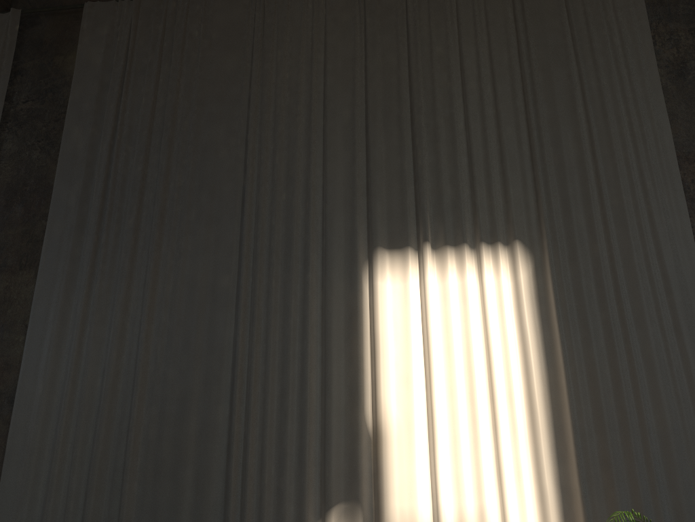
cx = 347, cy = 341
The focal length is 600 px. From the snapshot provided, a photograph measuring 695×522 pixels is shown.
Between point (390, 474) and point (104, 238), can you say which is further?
point (104, 238)

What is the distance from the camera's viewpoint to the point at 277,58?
7.99 metres

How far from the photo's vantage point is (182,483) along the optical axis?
20.8 feet

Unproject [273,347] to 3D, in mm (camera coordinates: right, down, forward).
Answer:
(-830, 66, 6719)

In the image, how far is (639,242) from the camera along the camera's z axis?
6.68 m

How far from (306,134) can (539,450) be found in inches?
187

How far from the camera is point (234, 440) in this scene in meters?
6.38

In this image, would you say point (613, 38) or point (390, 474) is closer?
point (390, 474)

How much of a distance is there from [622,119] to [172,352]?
19.7 ft

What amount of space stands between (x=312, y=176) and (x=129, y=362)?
3107 millimetres

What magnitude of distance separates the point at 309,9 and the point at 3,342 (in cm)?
595

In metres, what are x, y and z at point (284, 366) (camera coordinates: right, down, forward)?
(-0.70, 0.27, 6.63)

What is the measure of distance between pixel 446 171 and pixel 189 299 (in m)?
3.44

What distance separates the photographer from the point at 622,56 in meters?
7.47

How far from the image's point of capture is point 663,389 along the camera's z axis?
6109 millimetres

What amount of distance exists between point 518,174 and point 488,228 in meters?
0.82

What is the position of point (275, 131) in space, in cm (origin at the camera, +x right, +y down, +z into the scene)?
(-92, -269, 763)

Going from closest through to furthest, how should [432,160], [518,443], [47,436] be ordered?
[518,443] → [47,436] → [432,160]

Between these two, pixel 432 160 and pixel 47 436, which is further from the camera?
pixel 432 160

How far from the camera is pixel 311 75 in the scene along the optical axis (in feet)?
25.7

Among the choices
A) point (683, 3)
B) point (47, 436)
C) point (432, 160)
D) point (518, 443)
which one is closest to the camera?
point (518, 443)

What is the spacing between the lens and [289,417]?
6.43 m

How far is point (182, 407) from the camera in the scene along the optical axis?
660 cm
